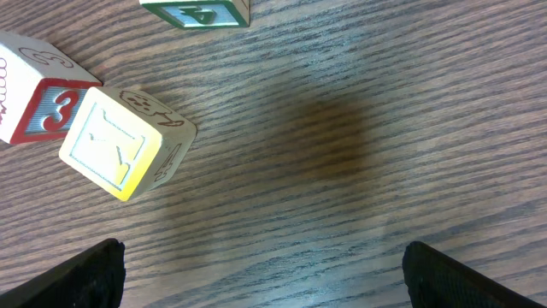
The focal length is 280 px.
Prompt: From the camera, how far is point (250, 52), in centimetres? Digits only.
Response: 11.3

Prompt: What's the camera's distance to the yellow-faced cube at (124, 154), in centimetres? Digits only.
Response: 9.4

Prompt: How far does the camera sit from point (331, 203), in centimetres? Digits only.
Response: 11.9

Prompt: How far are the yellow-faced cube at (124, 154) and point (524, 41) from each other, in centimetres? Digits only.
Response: 14.9

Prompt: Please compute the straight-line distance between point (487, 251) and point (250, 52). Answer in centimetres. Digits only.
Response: 12.8

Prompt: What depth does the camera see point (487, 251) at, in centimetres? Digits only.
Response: 11.4

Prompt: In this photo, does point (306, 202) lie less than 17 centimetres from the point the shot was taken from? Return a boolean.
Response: True

